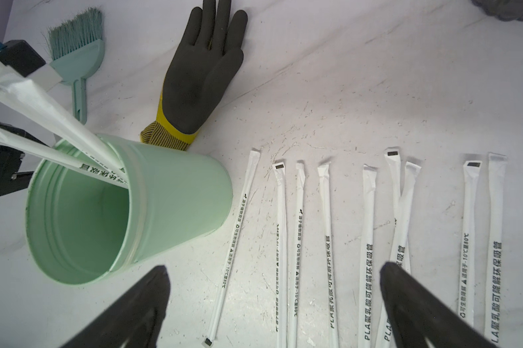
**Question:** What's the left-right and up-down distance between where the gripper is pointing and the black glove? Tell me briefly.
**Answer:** 9.8 cm to the left and 4.4 cm up, roughly.

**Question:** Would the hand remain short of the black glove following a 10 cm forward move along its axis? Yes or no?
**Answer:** yes

